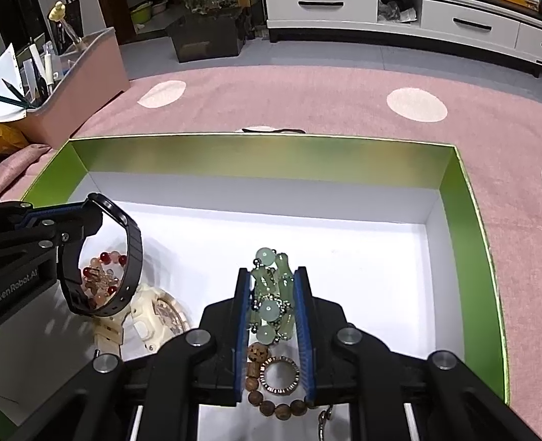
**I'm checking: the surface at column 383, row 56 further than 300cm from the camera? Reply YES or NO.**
NO

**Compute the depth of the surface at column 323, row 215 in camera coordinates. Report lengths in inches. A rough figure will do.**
Close to 9in.

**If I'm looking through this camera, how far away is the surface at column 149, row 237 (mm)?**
229mm, roughly.

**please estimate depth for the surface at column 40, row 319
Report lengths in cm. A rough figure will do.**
19cm or so.

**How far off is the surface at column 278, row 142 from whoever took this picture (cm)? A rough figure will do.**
It's about 17cm away.

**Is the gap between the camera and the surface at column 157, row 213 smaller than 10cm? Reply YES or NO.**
NO

